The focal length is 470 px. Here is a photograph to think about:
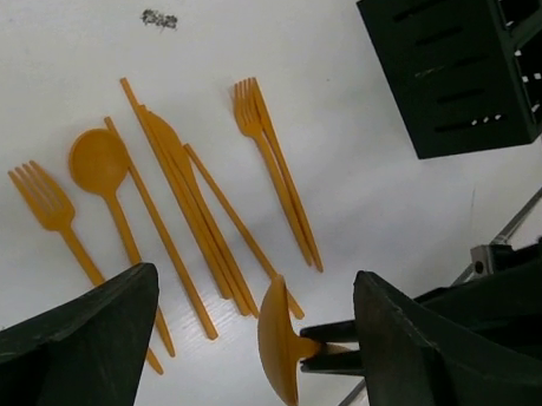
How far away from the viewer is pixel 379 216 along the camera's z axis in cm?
49.8

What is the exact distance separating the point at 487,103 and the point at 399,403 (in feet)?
1.379

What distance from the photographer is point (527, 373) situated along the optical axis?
64 millimetres

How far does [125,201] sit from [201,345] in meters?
0.129

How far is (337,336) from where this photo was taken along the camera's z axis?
0.172 m

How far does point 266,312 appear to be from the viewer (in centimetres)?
15.6

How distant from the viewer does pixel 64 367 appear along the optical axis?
0.274 ft

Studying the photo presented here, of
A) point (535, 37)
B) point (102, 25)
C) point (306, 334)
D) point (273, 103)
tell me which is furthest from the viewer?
point (535, 37)

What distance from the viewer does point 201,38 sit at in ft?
1.249

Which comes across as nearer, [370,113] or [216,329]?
[216,329]

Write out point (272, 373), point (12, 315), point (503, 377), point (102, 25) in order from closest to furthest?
point (503, 377), point (272, 373), point (12, 315), point (102, 25)

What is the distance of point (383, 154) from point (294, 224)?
0.482ft

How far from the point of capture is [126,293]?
0.389 feet

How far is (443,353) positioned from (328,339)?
0.099m

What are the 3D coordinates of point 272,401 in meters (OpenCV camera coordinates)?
(0.001, 0.177, 0.404)

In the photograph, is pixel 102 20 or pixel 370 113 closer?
pixel 102 20

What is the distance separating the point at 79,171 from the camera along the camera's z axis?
31.0cm

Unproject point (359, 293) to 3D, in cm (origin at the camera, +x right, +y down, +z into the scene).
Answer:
(2.6, 2.7, 13.7)

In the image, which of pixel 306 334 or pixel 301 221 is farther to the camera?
pixel 301 221

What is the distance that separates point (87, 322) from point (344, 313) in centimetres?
39.2

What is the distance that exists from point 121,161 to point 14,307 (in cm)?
11.8

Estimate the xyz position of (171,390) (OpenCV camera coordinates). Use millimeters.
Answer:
(-76, 144, 349)

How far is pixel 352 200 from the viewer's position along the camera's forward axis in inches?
18.69
